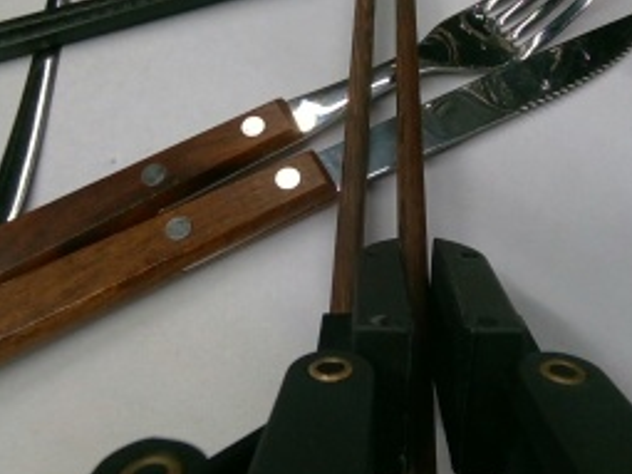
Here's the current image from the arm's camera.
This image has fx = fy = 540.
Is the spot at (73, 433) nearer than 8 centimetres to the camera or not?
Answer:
No.
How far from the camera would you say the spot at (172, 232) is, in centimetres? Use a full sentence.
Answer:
The spot at (172, 232) lies at roughly 12.5 centimetres from the camera.
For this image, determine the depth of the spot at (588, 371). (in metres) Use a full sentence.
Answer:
The z-distance from the camera to the spot at (588, 371) is 0.065 metres.
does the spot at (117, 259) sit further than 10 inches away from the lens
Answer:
No.
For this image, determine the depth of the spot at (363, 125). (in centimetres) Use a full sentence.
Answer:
The range from the camera to the spot at (363, 125) is 13.3 centimetres.
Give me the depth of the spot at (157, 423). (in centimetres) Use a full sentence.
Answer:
Along the camera's viewing axis, the spot at (157, 423) is 11.7 centimetres out.
